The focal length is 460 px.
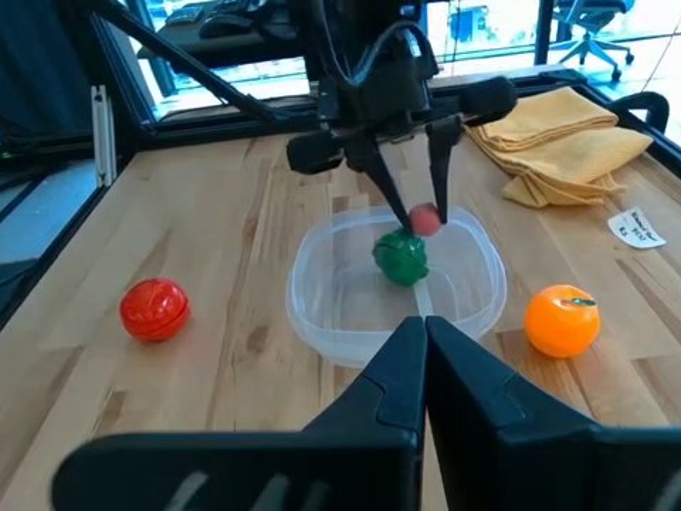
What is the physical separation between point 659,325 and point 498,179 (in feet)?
0.875

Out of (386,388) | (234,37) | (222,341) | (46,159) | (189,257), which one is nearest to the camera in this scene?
(386,388)

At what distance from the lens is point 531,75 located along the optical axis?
782 mm

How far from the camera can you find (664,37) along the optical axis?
3.263 meters

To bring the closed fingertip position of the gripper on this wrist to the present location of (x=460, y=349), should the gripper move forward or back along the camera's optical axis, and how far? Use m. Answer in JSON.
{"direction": "back", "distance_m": 0.024}

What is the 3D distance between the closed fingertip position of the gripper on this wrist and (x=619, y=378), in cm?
28.3

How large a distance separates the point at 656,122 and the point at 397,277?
491mm

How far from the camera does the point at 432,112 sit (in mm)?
355

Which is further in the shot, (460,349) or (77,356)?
(77,356)

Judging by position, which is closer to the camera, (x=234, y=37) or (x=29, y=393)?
(x=29, y=393)

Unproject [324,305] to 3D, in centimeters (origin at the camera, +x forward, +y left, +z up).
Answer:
(41.9, 1.4, -4.6)

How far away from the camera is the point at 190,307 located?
443mm

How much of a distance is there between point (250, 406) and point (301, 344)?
0.066 meters

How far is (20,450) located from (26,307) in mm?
178

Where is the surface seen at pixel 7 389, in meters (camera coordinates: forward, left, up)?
(0.391, 0.268, -0.108)

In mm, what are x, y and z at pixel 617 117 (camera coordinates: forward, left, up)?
(597, -382, 191)

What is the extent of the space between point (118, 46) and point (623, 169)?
28.59 inches

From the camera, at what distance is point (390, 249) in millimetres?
404

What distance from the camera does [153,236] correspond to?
1.810 feet

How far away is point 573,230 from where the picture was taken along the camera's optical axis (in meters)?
0.455

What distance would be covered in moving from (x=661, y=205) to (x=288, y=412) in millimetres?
444

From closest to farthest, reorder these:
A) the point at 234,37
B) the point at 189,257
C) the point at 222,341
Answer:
1. the point at 222,341
2. the point at 189,257
3. the point at 234,37

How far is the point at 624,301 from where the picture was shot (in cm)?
36.9

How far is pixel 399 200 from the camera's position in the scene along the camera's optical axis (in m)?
0.386

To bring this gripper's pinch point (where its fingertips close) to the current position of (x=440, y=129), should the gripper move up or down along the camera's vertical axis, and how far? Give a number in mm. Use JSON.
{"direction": "up", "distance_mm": 119}

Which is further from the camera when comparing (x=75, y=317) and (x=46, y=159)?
(x=46, y=159)

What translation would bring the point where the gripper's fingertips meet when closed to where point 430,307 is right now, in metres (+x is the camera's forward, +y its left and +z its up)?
(0.289, -0.059, -0.027)
